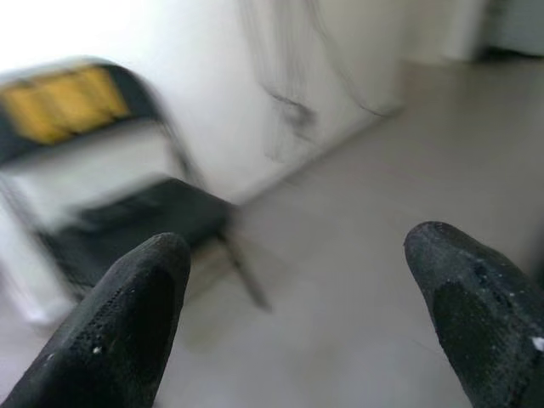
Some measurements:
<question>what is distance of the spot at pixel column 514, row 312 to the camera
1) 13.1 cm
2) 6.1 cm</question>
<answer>2) 6.1 cm</answer>
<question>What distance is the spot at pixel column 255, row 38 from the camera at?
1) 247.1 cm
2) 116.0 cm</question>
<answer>2) 116.0 cm</answer>
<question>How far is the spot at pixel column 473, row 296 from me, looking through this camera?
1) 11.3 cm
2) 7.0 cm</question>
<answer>2) 7.0 cm</answer>
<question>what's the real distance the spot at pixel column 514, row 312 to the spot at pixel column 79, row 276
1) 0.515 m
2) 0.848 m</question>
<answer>2) 0.848 m</answer>
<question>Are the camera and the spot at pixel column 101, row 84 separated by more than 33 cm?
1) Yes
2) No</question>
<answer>1) Yes</answer>
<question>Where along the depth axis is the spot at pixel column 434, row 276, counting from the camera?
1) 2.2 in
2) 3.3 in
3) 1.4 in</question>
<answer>2) 3.3 in</answer>
